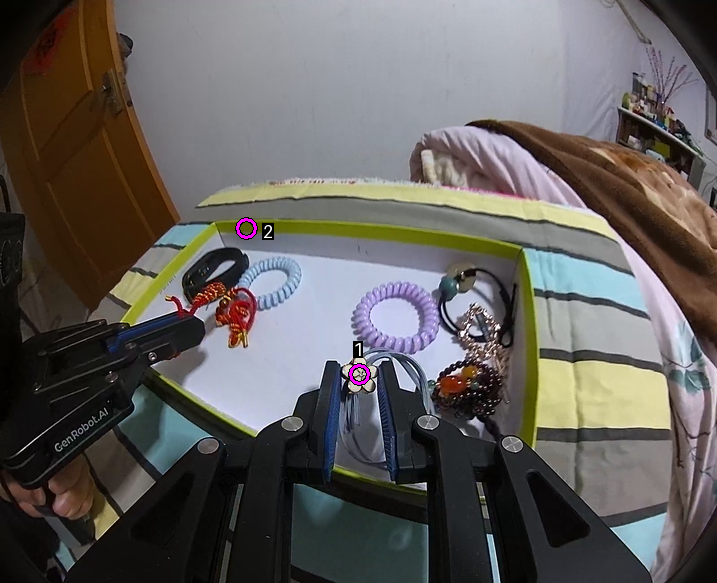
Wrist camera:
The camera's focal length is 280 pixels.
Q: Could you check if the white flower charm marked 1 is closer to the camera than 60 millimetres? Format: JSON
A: {"answer": false}
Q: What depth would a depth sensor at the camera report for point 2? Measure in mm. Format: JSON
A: {"answer_mm": 236}
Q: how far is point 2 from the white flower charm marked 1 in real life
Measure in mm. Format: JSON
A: {"answer_mm": 188}
